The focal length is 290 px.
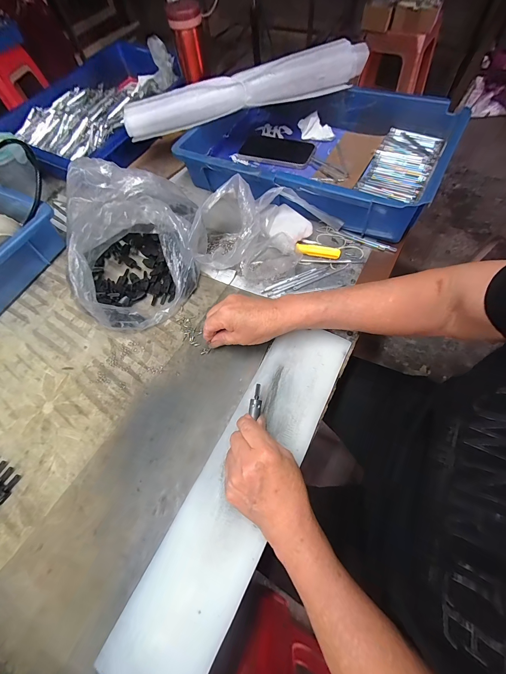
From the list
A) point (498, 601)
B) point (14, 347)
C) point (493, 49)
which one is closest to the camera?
point (498, 601)

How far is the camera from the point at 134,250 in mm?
491

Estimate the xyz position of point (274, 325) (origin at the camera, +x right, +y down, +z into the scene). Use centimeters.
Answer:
(2.6, -1.3, 33.7)

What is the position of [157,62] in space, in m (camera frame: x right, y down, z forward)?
(-0.198, -0.571, 0.595)

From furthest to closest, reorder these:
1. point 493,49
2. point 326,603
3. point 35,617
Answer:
point 493,49 → point 35,617 → point 326,603

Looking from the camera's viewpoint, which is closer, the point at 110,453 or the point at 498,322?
the point at 498,322

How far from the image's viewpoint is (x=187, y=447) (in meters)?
0.342

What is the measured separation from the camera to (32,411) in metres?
0.379

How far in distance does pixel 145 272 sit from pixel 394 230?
393 millimetres

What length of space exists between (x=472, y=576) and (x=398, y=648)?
0.324 feet

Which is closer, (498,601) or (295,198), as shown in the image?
(498,601)

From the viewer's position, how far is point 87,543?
0.304 m

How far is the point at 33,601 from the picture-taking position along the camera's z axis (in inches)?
11.18

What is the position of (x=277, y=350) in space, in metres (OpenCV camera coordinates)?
(0.033, 0.018, 0.376)

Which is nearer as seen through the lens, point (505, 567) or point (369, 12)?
point (505, 567)

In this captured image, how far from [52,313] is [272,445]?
15.78 inches

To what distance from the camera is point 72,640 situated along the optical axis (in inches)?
10.47

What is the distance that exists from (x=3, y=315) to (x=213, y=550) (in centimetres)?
46.5

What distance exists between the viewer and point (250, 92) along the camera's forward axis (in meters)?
0.490

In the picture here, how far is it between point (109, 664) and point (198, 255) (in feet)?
1.467

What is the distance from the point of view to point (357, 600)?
0.765ft

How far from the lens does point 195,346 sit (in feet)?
1.312

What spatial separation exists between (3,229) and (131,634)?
514mm
